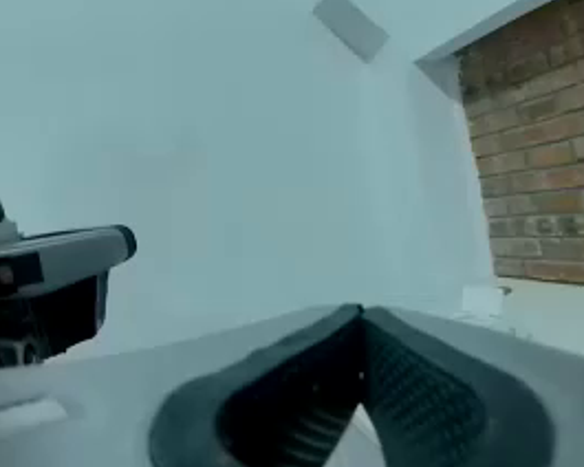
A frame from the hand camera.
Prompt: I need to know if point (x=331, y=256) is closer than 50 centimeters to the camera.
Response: no

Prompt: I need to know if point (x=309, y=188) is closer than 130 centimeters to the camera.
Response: yes

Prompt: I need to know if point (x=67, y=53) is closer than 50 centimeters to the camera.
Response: no

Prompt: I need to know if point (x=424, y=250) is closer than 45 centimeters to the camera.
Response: no

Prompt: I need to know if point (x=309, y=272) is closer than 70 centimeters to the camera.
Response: no

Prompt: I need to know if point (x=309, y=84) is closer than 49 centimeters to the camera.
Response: no

